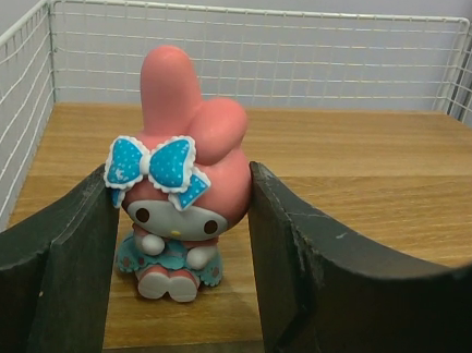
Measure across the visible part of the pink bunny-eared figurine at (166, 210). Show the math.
True size: about 6.4 cm
Endpoints: (137, 288), (208, 100)
Size in pixels = sqrt((208 - 137)^2 + (288 - 100)^2) = 201 px
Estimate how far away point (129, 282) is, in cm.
14.5
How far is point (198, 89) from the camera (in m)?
0.124
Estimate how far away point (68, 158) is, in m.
0.220
